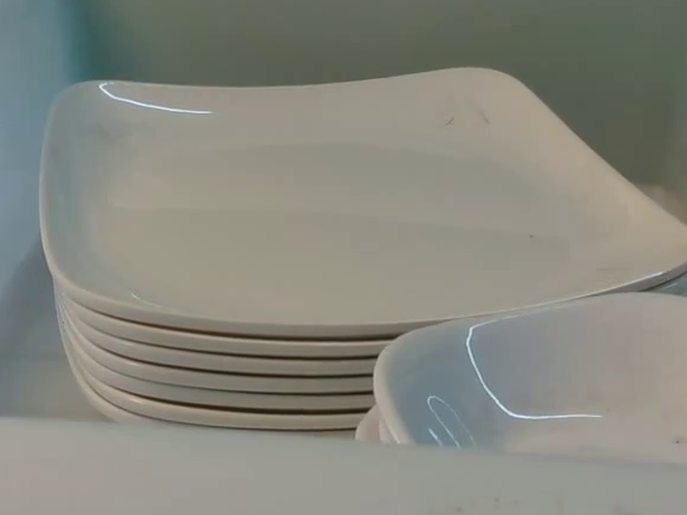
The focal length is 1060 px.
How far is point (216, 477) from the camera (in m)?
0.135
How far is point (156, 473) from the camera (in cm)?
13.5
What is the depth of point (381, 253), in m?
0.421
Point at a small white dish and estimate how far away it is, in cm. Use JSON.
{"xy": [617, 376], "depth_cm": 31.4}
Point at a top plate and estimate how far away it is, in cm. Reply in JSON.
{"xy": [375, 207], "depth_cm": 45.6}
